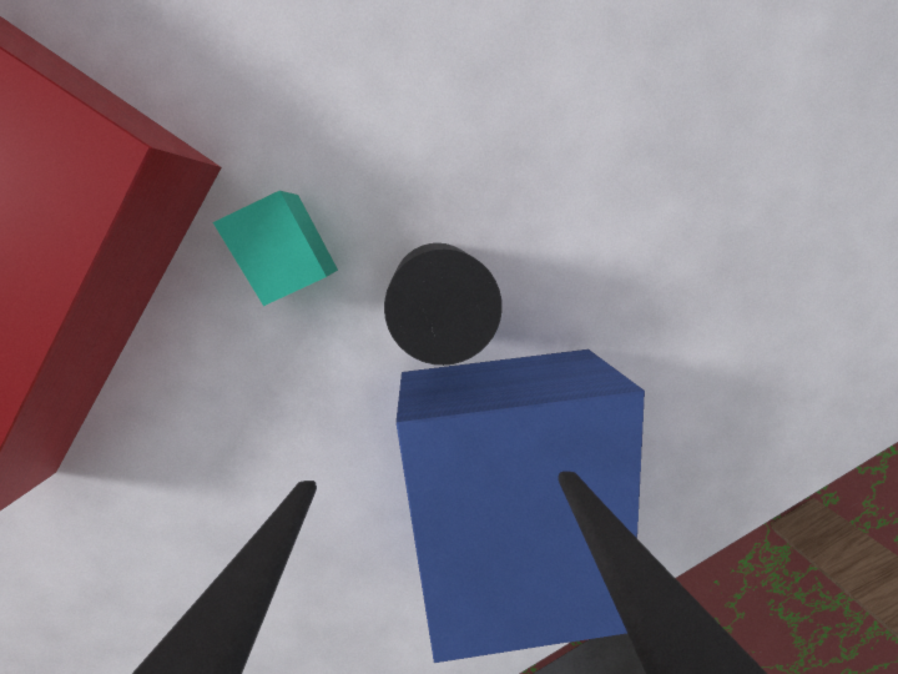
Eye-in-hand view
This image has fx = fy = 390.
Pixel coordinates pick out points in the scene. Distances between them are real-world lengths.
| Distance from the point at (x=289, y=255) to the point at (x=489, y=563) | 0.15 m |
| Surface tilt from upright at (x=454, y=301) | 90° |
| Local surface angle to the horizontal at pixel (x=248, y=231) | 0° |
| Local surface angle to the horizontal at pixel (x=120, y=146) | 0° |
